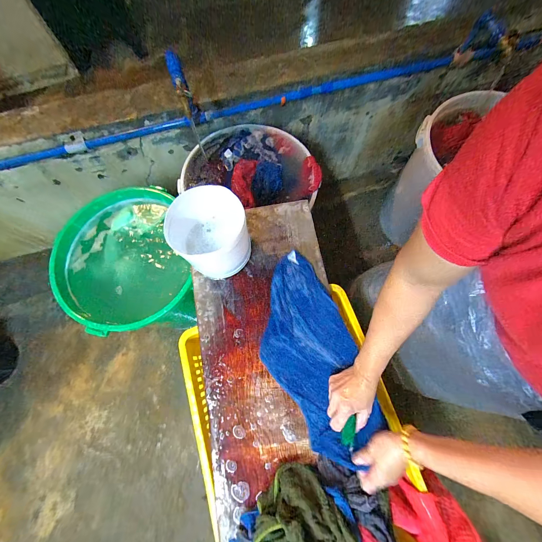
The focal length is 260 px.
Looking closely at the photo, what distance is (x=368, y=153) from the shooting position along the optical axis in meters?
1.28

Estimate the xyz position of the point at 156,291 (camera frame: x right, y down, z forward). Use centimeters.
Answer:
(-37.1, 6.8, 83.9)

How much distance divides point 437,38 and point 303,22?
1415mm

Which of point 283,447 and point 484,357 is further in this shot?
point 283,447

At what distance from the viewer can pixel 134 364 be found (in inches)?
45.28

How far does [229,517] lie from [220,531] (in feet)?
0.10

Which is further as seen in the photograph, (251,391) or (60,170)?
(60,170)

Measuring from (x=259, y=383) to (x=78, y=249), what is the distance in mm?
705

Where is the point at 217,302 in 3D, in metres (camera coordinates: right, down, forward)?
(-0.126, 0.075, 0.616)

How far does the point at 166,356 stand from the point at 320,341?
0.86 metres

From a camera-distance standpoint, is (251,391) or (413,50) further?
(413,50)

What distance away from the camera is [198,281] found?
0.62m

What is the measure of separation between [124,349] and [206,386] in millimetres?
845

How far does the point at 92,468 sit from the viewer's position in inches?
44.51

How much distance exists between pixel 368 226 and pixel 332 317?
34.98 inches

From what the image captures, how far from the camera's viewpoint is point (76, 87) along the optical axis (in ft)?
5.38

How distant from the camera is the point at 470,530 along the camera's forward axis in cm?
52.9

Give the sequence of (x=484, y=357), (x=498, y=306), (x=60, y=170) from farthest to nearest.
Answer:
(x=60, y=170) > (x=484, y=357) > (x=498, y=306)

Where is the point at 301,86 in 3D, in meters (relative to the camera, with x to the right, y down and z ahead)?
(0.096, -0.590, 0.827)

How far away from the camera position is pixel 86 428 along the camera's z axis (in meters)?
1.11

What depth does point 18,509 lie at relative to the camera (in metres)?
1.10

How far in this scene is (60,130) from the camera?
31.07 inches

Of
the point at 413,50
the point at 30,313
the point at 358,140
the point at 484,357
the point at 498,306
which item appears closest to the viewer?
the point at 498,306
